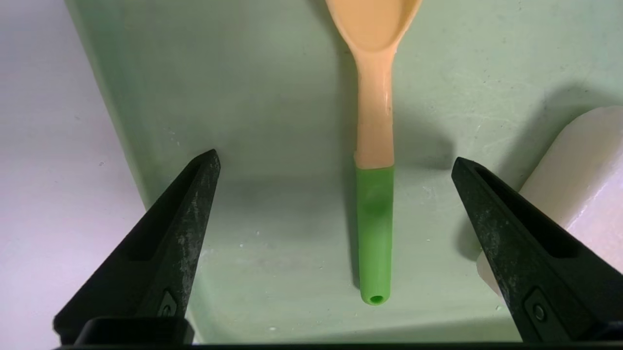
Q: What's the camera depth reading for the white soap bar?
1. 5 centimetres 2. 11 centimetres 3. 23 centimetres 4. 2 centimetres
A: 2. 11 centimetres
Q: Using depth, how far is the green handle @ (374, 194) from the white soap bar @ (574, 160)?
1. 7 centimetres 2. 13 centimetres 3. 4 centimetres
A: 1. 7 centimetres
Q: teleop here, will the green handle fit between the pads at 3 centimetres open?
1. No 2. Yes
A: 2. Yes
